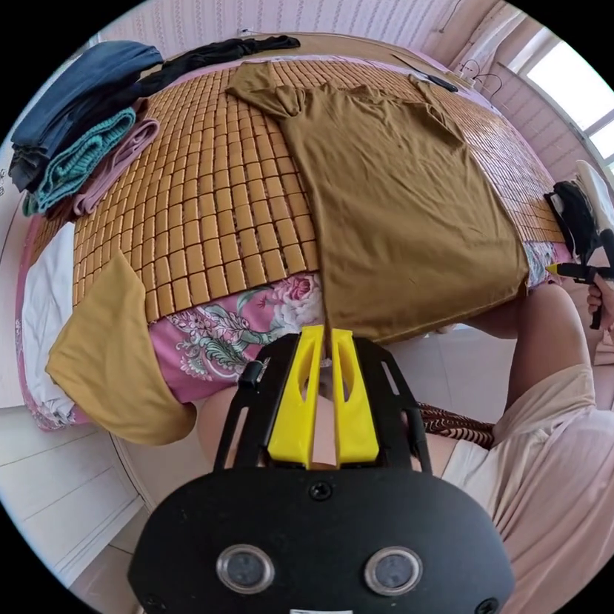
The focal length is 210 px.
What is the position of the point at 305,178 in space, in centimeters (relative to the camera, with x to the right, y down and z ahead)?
(-0.5, -17.2, 25.4)

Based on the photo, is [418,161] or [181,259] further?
[418,161]

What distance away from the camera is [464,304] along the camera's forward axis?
0.265 m

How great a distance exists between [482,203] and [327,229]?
1.100 ft

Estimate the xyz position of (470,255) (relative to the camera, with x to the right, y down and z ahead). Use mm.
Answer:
(254, -87, 261)

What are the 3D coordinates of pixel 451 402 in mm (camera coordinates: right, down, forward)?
(586, 383, 661)

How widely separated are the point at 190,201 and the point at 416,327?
35.1 centimetres

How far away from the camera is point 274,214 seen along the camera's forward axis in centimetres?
24.4

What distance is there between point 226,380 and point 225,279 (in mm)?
114

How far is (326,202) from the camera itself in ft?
0.819

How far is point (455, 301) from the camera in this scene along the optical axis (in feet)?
0.849

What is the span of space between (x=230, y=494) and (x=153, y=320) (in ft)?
0.773

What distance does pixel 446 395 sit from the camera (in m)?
0.669

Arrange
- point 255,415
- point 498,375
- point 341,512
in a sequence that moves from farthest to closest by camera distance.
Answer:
point 498,375 → point 255,415 → point 341,512

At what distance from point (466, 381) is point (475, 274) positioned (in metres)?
0.700

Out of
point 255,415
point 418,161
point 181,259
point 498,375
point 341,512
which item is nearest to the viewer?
point 341,512

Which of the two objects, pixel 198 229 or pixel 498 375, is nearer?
pixel 198 229

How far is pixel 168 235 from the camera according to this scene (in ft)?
0.761

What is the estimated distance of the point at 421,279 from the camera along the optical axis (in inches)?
9.75

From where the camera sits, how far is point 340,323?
0.229 m

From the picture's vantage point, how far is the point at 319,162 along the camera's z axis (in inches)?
10.32

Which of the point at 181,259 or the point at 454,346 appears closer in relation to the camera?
the point at 181,259

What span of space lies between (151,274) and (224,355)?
13.9 cm
